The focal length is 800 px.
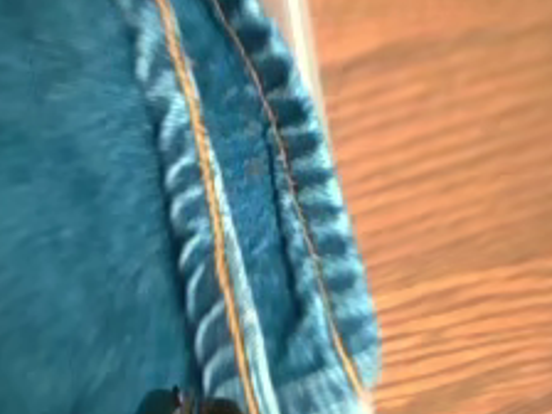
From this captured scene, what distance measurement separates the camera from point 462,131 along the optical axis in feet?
1.348

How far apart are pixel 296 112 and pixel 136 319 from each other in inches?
3.02

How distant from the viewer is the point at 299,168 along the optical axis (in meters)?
0.239

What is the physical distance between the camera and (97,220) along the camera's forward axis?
22.8cm

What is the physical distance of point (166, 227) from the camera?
0.234 meters

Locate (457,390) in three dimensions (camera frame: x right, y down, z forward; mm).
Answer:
(89, 91, 418)

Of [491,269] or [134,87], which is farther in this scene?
[491,269]

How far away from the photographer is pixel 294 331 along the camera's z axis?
0.245 meters

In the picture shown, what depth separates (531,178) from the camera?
1.413ft

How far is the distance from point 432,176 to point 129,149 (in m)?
0.213

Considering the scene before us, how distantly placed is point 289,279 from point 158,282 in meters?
0.039

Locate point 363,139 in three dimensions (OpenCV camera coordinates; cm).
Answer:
(4.1, -3.3, 38.7)

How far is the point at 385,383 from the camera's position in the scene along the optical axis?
400 millimetres

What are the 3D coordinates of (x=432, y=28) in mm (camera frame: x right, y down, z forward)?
(76, -89, 399)

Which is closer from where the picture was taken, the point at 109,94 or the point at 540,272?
the point at 109,94

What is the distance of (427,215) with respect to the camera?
0.405 meters

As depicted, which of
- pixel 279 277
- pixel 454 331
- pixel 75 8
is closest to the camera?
pixel 75 8

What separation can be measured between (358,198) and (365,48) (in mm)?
72

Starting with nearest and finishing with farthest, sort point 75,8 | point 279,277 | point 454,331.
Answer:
point 75,8
point 279,277
point 454,331

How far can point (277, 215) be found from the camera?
9.42 inches

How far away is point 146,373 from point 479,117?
24.7cm

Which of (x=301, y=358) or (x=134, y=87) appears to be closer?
(x=134, y=87)

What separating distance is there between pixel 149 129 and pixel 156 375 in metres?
0.072
